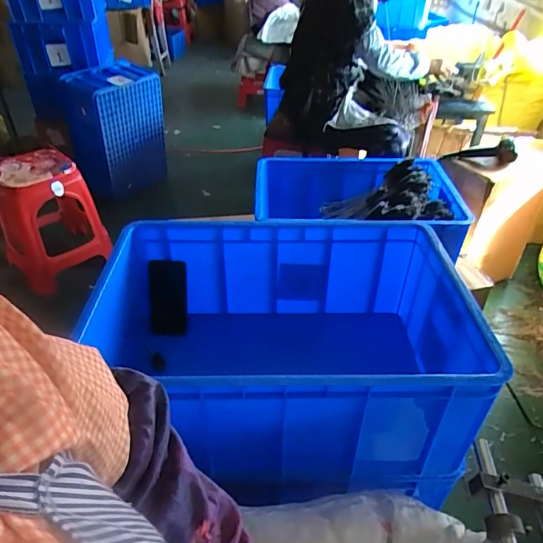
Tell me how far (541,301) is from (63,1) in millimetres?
2677

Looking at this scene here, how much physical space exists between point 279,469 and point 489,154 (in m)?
1.382

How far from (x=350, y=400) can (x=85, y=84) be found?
215.9 centimetres

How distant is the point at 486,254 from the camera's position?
1755 mm

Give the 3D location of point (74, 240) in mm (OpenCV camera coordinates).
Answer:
(-1036, -161, 2344)

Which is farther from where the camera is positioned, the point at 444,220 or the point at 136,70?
the point at 136,70

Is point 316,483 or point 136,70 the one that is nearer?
point 316,483

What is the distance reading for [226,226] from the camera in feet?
3.002

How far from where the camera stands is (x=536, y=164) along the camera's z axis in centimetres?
158.0

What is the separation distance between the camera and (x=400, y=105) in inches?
71.22

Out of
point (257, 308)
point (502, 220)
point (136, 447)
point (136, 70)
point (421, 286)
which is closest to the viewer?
point (136, 447)

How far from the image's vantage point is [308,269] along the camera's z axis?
976 millimetres

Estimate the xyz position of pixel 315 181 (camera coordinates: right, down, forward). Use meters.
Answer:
(0.164, -0.338, 1.665)

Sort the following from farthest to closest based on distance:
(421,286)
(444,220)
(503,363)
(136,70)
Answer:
(136,70) → (444,220) → (421,286) → (503,363)

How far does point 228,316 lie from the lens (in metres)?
1.047

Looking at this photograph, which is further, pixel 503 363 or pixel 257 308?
pixel 257 308

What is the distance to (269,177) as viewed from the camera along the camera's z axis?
168.3 centimetres

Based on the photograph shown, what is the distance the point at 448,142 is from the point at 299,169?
2.635ft

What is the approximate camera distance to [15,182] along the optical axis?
1.697 m

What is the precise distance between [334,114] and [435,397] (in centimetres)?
141.7

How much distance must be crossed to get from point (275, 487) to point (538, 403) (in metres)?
1.112

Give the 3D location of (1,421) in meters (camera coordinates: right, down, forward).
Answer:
(-0.124, 0.069, 0.205)

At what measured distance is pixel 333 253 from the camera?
0.951 metres
